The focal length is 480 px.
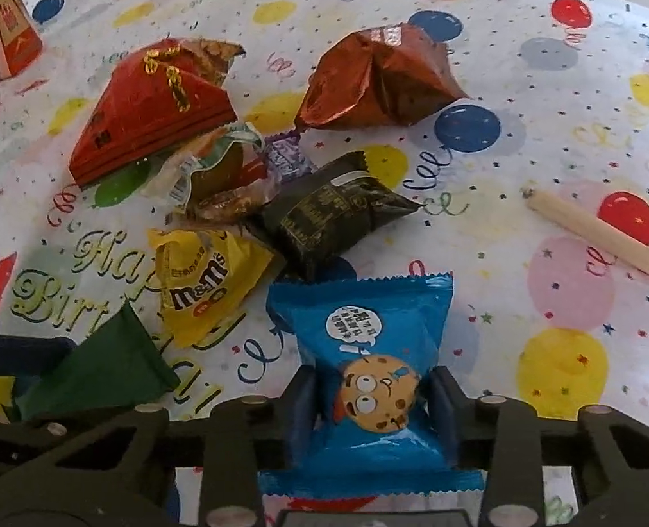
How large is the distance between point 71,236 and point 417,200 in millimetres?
202

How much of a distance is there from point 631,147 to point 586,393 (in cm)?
16.6

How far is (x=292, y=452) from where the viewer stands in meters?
0.09

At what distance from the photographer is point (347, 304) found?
153 millimetres

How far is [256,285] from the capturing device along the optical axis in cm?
22.3

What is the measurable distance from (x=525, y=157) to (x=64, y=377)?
0.868 feet

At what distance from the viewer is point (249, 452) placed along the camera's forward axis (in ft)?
0.25

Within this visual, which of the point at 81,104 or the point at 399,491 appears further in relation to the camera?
the point at 81,104

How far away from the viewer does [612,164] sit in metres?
0.24

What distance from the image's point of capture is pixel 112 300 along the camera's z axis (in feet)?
0.76

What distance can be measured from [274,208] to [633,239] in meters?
0.18

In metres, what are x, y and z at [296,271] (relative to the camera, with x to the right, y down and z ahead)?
(-0.013, 0.004, 0.219)

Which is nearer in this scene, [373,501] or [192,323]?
[373,501]

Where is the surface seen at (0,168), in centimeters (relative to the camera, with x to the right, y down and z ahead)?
(-26.0, -7.4, 31.3)

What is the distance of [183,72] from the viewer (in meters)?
0.25

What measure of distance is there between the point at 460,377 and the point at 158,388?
0.417ft

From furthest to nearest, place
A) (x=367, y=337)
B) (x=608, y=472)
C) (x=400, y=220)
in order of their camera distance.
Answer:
(x=400, y=220) → (x=367, y=337) → (x=608, y=472)

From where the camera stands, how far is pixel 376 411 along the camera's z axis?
12.1cm

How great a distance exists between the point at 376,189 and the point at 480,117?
0.10m

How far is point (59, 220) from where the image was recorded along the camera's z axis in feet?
0.87

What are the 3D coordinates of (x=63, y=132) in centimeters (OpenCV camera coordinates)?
(-20.3, -9.9, 32.2)

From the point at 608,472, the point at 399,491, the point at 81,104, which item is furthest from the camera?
the point at 81,104

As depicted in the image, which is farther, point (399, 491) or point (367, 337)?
point (367, 337)
